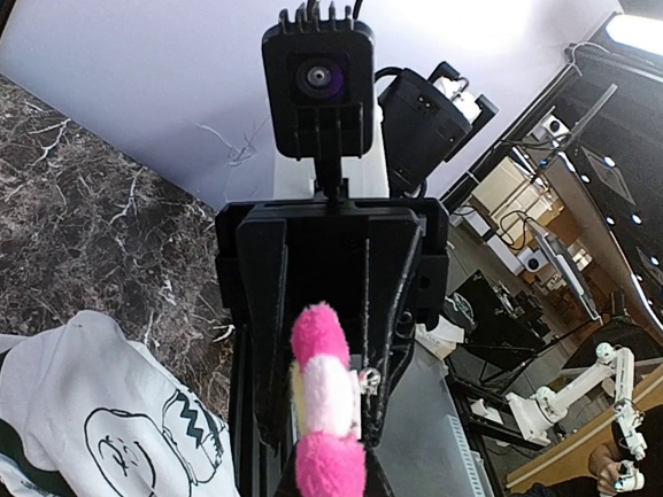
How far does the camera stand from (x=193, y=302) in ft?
1.68

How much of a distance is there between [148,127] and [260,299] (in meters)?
0.69

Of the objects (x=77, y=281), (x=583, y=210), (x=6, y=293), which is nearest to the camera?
(x=6, y=293)

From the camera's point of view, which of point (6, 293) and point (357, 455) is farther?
point (6, 293)

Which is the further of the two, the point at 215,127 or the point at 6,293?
the point at 215,127

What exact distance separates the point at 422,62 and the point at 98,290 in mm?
652

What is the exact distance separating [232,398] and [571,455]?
2448mm

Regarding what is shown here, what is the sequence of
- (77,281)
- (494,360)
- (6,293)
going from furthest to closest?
(494,360) → (77,281) → (6,293)

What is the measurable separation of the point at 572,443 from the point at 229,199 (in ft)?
8.30

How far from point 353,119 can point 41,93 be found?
2.640ft

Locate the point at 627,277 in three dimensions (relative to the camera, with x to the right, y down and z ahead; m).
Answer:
(4.496, 0.425, 4.812)

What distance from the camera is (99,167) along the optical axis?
0.56 metres

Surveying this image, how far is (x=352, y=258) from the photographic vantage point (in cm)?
16.0

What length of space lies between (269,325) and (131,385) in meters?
0.14

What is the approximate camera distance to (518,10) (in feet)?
2.02

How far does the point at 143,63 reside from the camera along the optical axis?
615 millimetres

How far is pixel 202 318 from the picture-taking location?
0.50 m

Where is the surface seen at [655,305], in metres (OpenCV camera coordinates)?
(4.853, 0.843, 4.482)

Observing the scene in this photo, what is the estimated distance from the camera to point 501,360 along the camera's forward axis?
3562 mm

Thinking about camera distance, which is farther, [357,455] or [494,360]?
[494,360]

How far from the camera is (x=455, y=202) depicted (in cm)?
83.4

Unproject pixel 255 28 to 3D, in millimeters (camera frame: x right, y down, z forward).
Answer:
(-130, -387, 610)

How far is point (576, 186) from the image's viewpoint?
504.5cm
